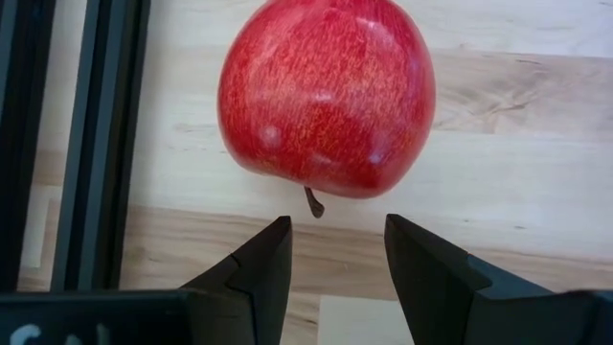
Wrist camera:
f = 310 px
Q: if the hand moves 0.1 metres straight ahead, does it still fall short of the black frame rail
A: No.
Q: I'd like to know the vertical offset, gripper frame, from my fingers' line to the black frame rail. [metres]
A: Up by 0.019 metres.
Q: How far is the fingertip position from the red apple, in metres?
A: 0.047 metres.
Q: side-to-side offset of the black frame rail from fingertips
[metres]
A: Left by 0.119 metres.
